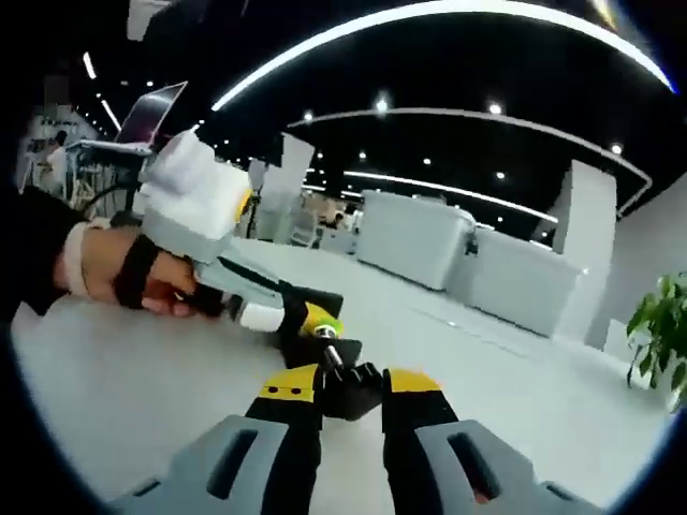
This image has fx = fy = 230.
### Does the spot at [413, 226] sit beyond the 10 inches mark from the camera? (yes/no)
yes

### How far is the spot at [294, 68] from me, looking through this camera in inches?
90.3 inches

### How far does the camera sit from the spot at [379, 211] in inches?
32.3 inches

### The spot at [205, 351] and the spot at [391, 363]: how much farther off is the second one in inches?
3.0 inches

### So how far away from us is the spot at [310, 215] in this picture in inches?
124.8 inches

